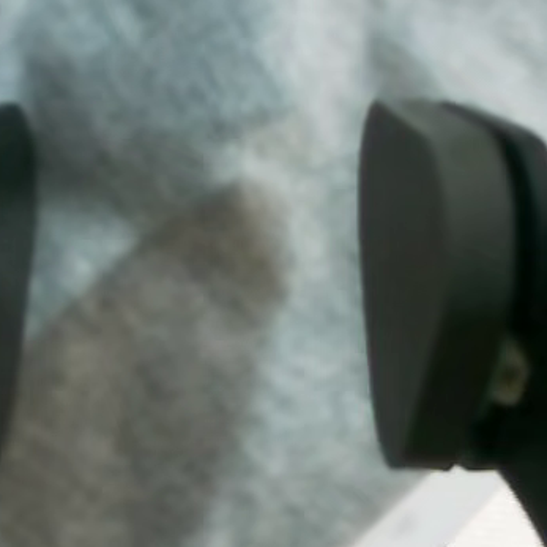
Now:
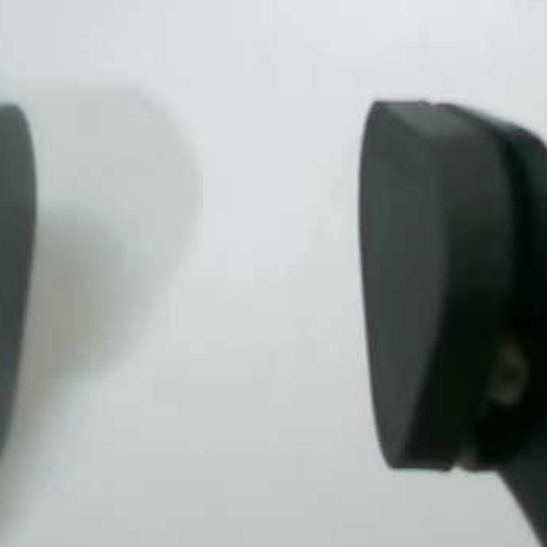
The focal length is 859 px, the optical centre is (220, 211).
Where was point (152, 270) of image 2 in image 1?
out of view
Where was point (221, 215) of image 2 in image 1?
out of view
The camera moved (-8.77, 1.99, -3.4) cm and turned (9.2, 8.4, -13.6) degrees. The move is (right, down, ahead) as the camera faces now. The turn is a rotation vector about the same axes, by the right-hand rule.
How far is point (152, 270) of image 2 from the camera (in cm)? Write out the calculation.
Match in image 1: out of view, so can't triangulate
Estimated depth ≈ 14.2 cm
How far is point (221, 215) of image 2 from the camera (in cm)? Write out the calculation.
Match in image 1: out of view, so can't triangulate
Estimated depth ≈ 14.7 cm
